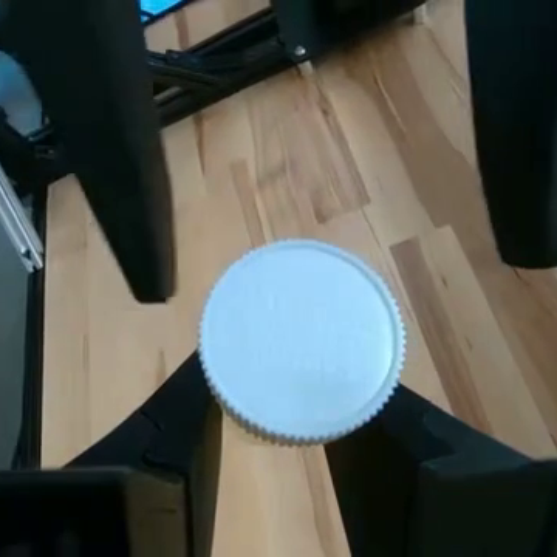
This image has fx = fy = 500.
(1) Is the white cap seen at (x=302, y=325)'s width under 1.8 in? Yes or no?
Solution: Yes.
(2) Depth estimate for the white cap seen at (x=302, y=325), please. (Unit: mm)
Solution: Approx. 67 mm.
